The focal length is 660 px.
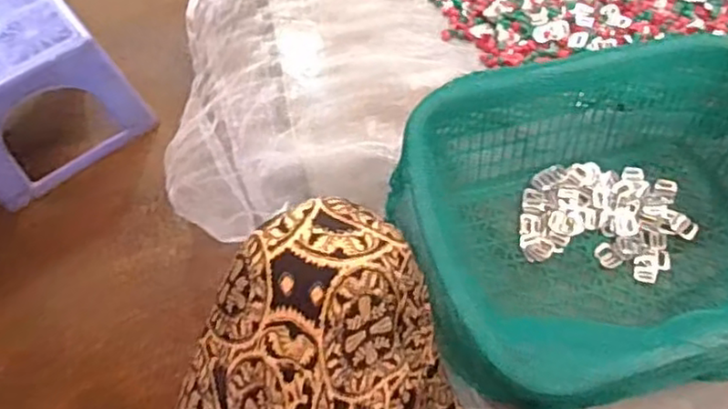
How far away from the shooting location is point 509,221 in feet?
2.689

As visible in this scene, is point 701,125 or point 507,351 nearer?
point 507,351

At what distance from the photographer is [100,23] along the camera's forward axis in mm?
1215

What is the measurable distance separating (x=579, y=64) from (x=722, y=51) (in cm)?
17.0

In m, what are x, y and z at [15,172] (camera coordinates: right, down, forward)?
(-0.503, -0.049, 1.013)

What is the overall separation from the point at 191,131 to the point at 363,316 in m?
0.658

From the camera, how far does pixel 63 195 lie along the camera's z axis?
106.4 cm

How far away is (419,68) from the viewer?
94.9 centimetres

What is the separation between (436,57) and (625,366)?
1.794 feet

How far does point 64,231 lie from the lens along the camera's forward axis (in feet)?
3.382

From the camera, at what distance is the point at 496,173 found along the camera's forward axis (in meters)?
0.840

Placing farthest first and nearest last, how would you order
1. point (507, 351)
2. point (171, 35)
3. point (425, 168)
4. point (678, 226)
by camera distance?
point (171, 35) > point (678, 226) > point (425, 168) > point (507, 351)

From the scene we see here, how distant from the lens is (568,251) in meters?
0.799

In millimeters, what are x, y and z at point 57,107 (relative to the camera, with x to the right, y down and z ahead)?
(-485, -157, 1099)

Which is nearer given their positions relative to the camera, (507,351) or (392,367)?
(392,367)

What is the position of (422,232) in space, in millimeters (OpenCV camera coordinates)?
(57, 26, 633)

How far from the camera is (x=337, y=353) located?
1.219 ft

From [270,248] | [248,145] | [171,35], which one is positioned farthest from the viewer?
[171,35]

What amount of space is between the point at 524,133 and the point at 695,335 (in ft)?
1.041

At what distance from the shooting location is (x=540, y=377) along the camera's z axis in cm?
56.4

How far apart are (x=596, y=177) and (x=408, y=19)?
379 mm

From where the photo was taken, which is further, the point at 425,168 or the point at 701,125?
the point at 701,125

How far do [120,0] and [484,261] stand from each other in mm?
880
